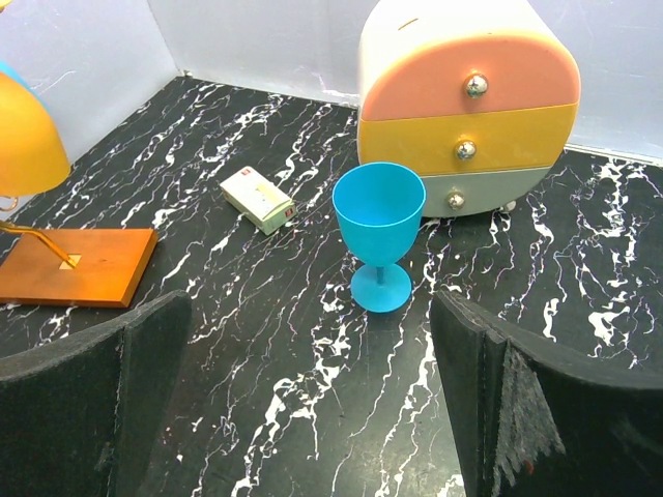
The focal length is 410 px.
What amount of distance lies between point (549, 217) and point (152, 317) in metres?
0.548

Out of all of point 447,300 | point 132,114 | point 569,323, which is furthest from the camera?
point 132,114

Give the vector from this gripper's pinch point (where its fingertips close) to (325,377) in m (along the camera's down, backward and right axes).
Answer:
(0.120, -0.295, 0.001)

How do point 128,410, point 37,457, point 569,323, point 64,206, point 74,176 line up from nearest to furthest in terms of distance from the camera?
point 37,457, point 128,410, point 569,323, point 64,206, point 74,176

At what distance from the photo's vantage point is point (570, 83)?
388mm

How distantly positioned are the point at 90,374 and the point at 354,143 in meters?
0.638

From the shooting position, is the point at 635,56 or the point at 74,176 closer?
the point at 635,56

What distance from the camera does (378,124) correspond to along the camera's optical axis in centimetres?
42.8

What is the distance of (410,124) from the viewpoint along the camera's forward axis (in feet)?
1.399

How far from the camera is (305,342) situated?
473 mm

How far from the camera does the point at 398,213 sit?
419mm

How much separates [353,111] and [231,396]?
526mm

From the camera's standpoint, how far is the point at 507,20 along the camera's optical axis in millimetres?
366

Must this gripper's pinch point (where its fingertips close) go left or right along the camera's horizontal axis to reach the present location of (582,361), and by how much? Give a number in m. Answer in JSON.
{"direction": "right", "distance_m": 0.059}

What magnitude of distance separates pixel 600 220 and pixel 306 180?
16.25 inches

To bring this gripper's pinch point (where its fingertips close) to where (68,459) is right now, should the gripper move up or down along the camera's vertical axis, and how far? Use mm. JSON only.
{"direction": "down", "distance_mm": 22}

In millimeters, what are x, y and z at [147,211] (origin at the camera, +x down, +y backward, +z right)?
(-64, -638, -291)

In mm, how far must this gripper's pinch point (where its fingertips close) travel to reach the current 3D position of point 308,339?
336

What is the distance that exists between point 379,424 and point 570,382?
0.373 meters

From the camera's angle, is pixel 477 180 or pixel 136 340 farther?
pixel 477 180

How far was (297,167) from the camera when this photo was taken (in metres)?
0.659

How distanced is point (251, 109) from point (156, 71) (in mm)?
269

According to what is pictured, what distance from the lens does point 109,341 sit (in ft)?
0.301

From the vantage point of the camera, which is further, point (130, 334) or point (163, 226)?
point (163, 226)

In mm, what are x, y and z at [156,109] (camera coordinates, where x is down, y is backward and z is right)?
(-290, -819, -355)

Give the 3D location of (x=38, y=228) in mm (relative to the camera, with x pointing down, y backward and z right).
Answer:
(-38, -644, -469)

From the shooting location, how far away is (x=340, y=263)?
53.4cm
